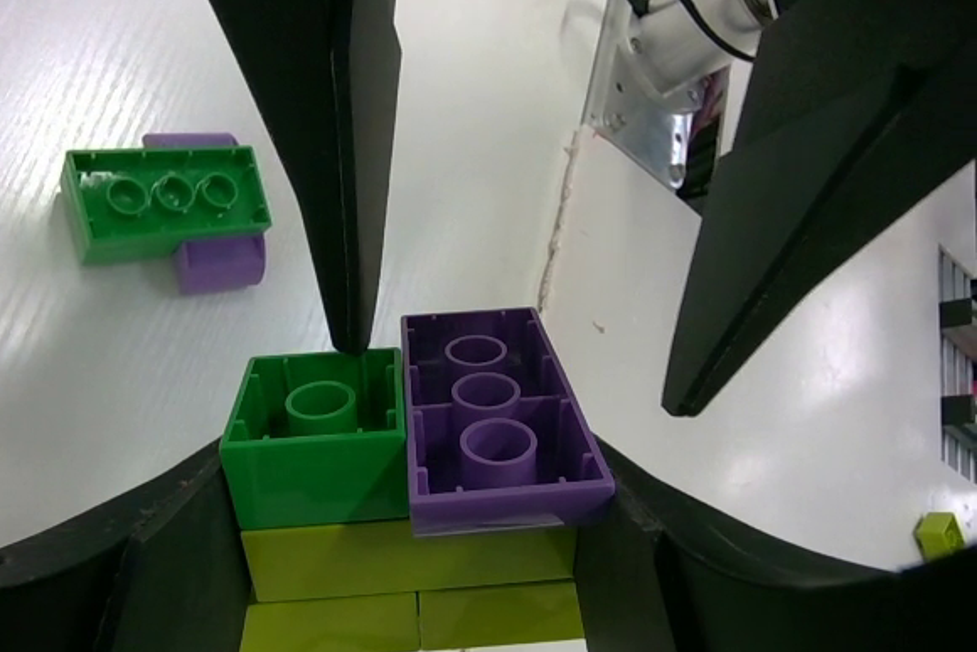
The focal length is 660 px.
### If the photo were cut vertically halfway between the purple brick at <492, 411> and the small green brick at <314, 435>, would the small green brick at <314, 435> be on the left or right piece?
Left.

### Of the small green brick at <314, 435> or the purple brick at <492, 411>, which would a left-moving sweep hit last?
The small green brick.

